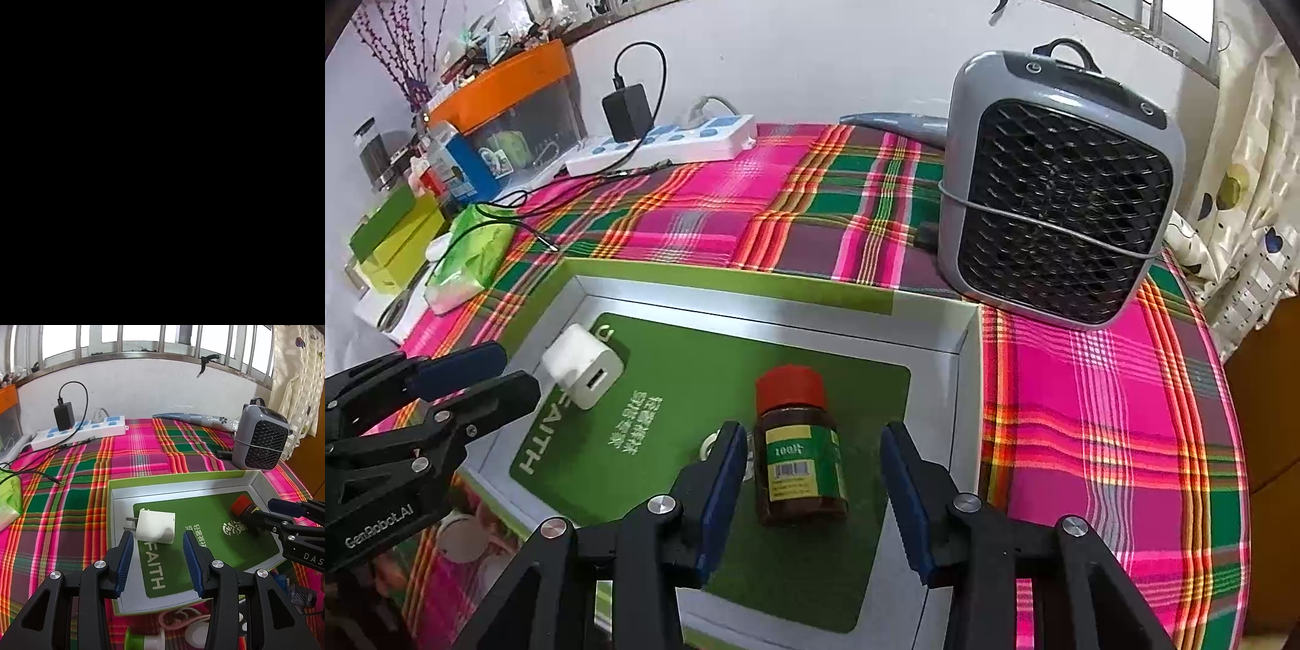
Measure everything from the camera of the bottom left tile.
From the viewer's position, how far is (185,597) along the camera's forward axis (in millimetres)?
120

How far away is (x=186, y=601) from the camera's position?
0.117m

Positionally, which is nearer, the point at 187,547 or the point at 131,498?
the point at 187,547

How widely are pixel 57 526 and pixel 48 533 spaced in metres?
0.018

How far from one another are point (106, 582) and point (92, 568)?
11mm

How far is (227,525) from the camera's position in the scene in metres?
0.184

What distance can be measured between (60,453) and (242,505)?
0.352 m

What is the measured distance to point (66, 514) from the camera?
0.173 meters

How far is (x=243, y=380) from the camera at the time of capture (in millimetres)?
488

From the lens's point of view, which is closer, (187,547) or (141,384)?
(187,547)

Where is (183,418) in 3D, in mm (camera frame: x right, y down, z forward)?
(62, -200, 409)

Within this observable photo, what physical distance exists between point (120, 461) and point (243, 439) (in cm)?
21.7

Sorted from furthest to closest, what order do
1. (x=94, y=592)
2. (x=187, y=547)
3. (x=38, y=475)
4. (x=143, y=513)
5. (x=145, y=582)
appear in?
(x=38, y=475) > (x=143, y=513) > (x=145, y=582) > (x=187, y=547) > (x=94, y=592)

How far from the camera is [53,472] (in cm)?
23.4

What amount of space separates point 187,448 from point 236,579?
0.933 ft

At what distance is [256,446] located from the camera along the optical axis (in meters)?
0.229

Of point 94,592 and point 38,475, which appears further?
point 38,475

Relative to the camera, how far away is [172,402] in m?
0.515

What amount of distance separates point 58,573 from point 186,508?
0.165 meters

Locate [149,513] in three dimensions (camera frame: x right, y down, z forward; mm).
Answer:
(-14, 28, 164)

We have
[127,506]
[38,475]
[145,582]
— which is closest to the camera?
[145,582]

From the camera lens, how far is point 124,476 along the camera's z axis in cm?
23.5

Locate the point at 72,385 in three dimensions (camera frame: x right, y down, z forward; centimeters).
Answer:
(-29.1, -34.5, 36.2)
